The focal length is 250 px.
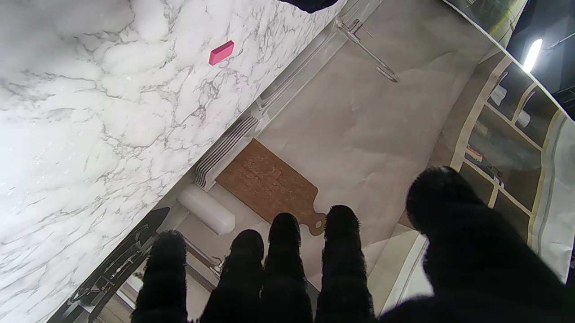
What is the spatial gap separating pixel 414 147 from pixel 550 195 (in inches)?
21.34

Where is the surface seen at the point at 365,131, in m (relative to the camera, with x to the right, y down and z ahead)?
(0.266, -0.105, 0.776)

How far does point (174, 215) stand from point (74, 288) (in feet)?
0.756

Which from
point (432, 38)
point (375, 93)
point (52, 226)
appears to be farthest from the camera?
point (432, 38)

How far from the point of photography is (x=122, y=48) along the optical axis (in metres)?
0.196

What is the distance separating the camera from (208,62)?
0.332 meters

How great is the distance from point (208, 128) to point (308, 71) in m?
0.448

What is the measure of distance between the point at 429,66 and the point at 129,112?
1006 millimetres

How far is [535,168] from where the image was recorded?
0.871 m

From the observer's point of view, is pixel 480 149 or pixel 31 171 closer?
pixel 31 171

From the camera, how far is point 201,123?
466 millimetres

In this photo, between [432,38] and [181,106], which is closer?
[181,106]

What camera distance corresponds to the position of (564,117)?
3.253 feet

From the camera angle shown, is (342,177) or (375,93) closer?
(342,177)

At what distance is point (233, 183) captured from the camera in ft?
2.166

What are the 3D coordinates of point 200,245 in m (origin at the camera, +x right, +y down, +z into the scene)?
(-0.201, 0.201, 0.608)

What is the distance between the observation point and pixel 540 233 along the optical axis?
77.8cm

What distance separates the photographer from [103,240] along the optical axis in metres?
0.431

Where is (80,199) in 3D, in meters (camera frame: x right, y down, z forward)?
(-0.238, 0.041, 0.288)

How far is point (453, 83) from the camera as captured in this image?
2.975 ft

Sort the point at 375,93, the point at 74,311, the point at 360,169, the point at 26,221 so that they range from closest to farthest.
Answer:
1. the point at 26,221
2. the point at 74,311
3. the point at 360,169
4. the point at 375,93

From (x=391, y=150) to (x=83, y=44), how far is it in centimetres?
77.5

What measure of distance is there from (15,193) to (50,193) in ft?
0.121
